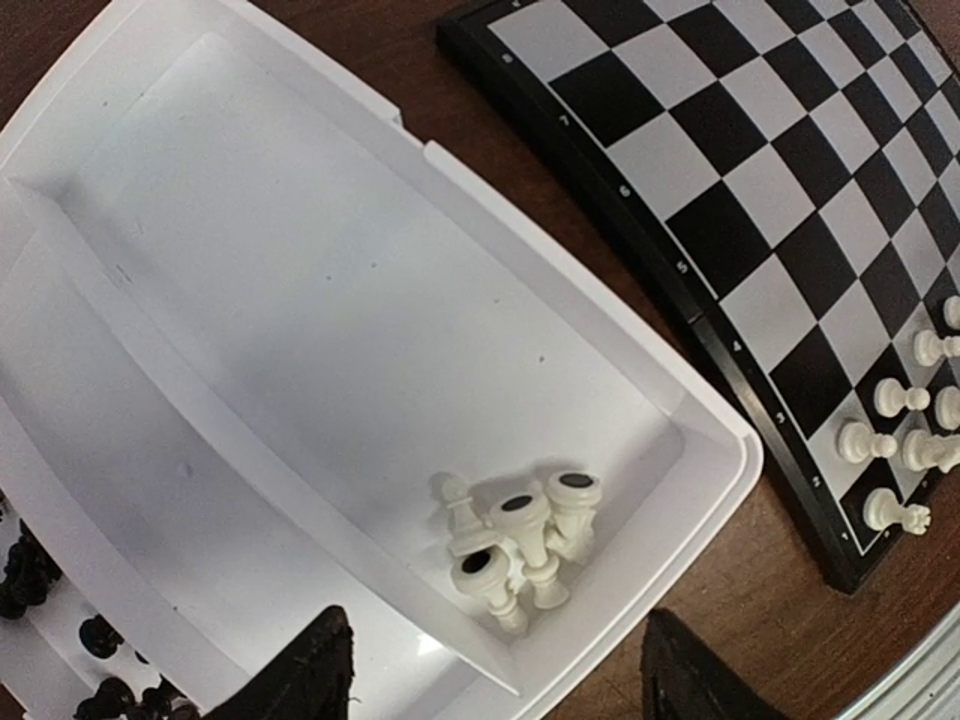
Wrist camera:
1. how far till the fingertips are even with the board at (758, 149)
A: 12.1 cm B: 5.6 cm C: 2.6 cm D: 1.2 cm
A
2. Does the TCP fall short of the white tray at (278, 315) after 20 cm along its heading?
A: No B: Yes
A
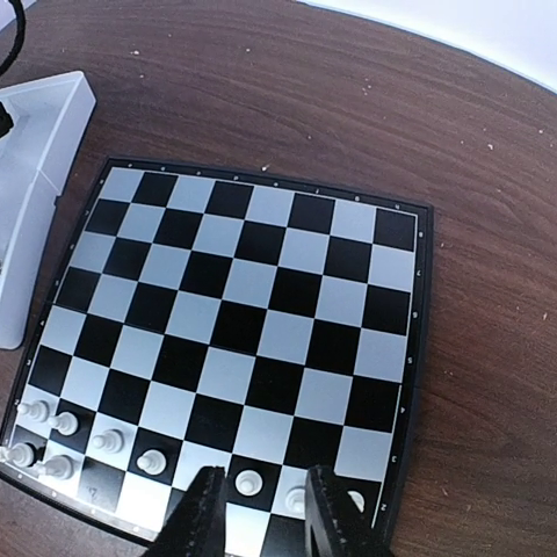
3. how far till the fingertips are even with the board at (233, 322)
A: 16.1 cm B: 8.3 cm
A
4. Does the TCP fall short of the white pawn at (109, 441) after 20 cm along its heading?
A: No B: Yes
A
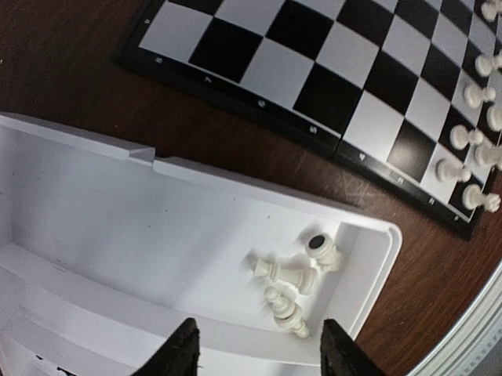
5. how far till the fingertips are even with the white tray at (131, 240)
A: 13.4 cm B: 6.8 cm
B
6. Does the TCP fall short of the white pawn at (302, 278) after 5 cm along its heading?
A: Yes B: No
A
